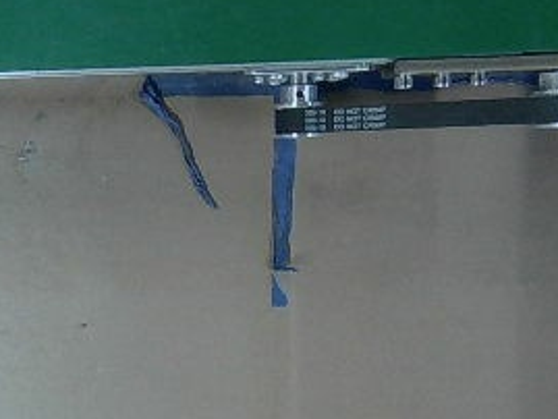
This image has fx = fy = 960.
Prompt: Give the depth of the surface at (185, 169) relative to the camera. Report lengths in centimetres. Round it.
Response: 45cm

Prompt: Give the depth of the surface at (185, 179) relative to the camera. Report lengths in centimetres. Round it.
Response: 45cm

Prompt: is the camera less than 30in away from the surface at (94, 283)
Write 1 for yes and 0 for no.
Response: 1

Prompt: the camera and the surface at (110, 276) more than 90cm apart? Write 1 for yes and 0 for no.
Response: 0

